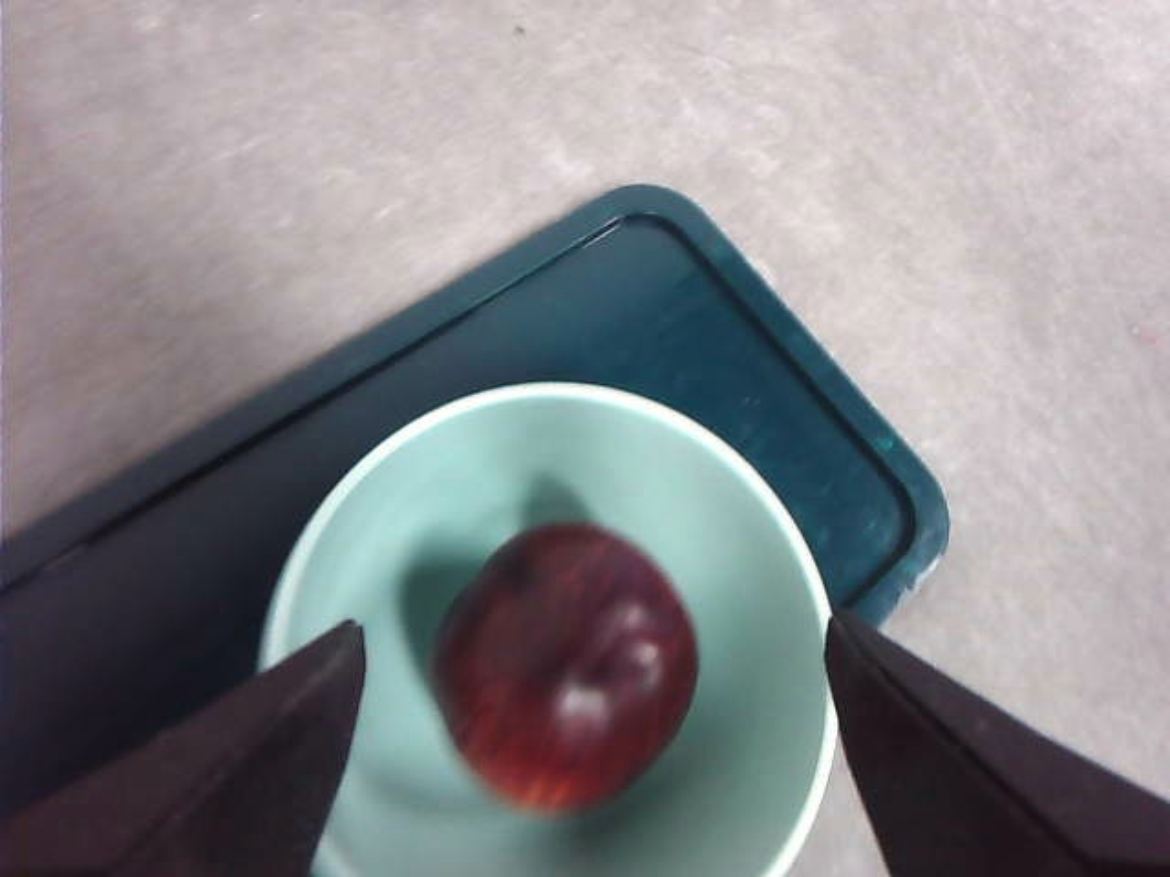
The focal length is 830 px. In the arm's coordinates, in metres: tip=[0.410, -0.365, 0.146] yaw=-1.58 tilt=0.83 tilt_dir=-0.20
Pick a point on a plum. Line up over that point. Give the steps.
Plum: at (565, 665)
Spot straight below the gripper: (549, 697)
Offset right in the image ≈ 0.003 m
Offset up in the image ≈ 0.007 m
Image right, in the arm's axes = (cos(yaw), sin(yaw)) = (cos(-1.58), sin(-1.58)) = (-0.009, -1.000)
Image up, in the arm's axes = (-sin(yaw), cos(yaw)) = (1.000, -0.009)
Move = offset right * image right + offset up * image up = 0.003 * (-0.009, -1.000) + 0.007 * (1.000, -0.009) = (0.007, -0.003) m
Goal = tip + move = (0.410, -0.365) + (0.007, -0.003) = (0.417, -0.368) m
Distance to move = sqrt(0.007^2 + (-0.003)^2) = 0.008 m
Lined up before the move (within 0.02 m)? 0.008 < 0.02, so yes
